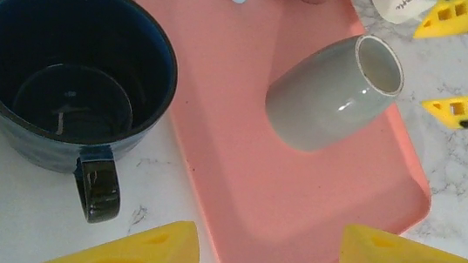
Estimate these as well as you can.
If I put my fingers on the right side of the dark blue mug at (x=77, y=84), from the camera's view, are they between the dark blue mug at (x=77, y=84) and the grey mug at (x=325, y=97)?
yes
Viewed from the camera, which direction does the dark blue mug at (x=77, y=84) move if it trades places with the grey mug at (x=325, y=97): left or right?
right
